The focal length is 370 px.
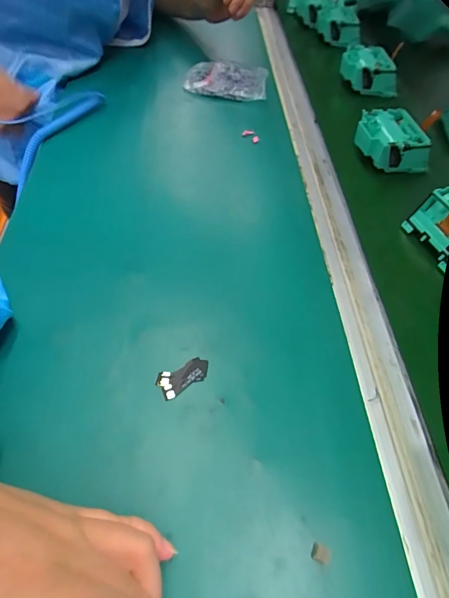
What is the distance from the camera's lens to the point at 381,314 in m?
0.328

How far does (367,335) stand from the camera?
0.304 m

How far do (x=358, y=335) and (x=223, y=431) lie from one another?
13.5cm

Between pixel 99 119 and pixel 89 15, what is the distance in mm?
146

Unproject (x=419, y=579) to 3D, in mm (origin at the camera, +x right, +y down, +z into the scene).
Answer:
(110, 159, 209)

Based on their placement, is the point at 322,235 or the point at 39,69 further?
the point at 39,69

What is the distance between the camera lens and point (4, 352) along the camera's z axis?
279 millimetres

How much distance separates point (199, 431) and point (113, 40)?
0.680 metres

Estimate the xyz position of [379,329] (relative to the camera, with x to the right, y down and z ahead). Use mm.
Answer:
(131, 26, 313)

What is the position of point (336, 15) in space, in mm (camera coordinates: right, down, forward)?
(220, -555, 725)

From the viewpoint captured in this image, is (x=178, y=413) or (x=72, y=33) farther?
(x=72, y=33)

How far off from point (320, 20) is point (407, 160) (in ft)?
1.528

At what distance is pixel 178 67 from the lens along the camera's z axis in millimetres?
588

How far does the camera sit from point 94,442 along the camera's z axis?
246 millimetres

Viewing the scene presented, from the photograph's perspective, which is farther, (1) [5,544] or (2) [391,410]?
(2) [391,410]

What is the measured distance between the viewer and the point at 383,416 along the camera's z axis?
267 mm

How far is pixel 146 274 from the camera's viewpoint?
0.544m

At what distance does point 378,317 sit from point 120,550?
0.842 feet

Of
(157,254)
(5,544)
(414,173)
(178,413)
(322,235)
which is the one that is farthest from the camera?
(157,254)

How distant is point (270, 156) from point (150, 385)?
1.102ft

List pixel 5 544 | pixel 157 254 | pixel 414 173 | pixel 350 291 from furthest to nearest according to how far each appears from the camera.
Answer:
pixel 157 254 > pixel 414 173 > pixel 350 291 > pixel 5 544

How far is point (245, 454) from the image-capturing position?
0.251 m

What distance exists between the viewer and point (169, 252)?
0.547m
